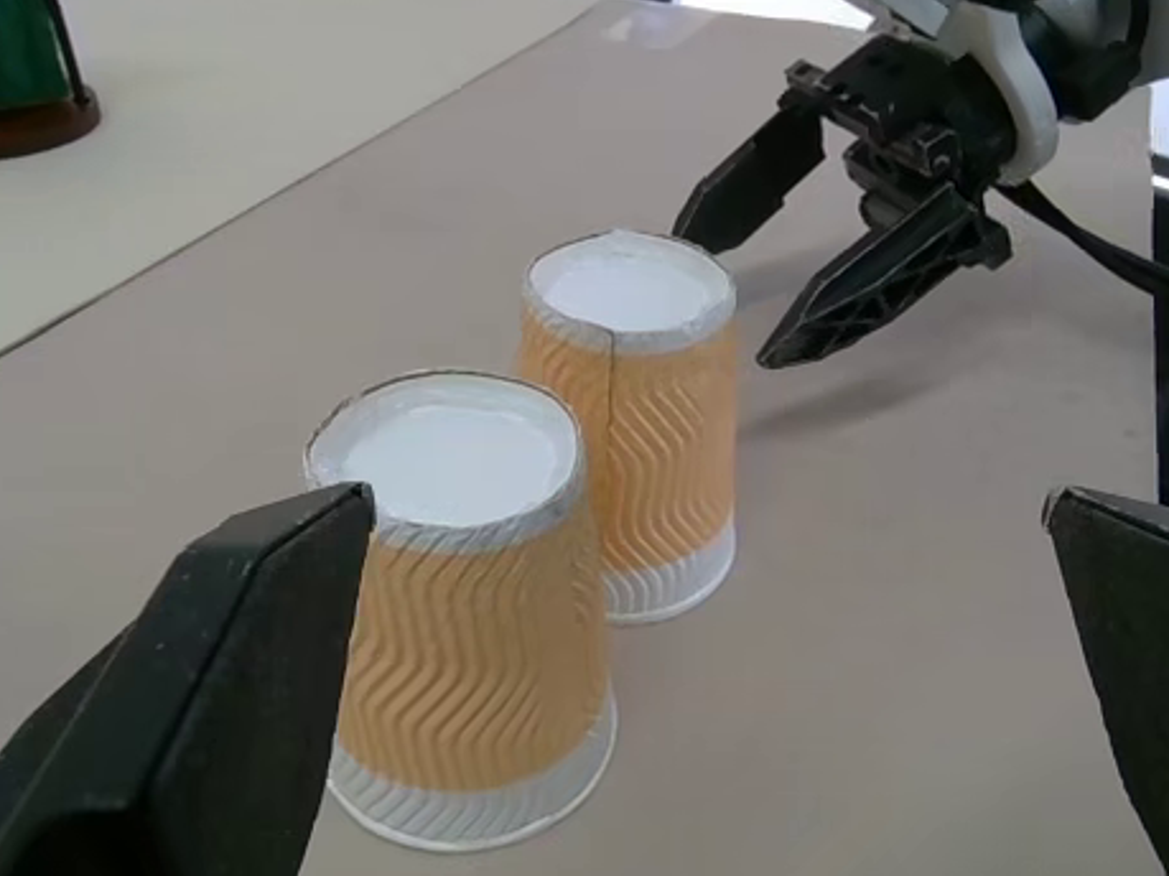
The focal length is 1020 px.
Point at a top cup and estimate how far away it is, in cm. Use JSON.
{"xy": [627, 311], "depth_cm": 24.3}
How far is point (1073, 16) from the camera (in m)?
0.337
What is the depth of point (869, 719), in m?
0.254
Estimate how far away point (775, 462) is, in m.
0.333
